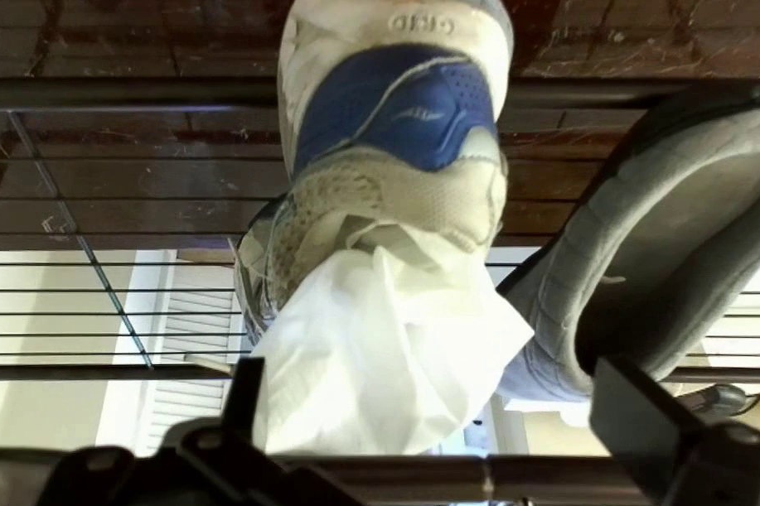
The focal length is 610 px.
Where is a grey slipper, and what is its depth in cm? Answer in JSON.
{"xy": [709, 187], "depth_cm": 26.6}
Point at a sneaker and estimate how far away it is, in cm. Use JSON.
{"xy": [393, 67], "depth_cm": 19.3}
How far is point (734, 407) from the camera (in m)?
1.061
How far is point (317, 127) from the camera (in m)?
0.212
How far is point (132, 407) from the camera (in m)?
1.295
